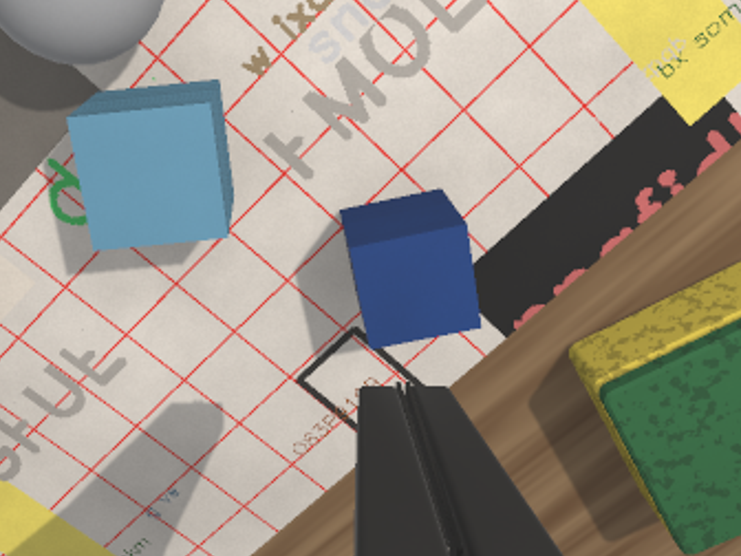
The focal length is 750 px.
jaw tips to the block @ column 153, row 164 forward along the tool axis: 6 cm
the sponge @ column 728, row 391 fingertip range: 13 cm
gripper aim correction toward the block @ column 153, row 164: left: 5 cm, up: 2 cm
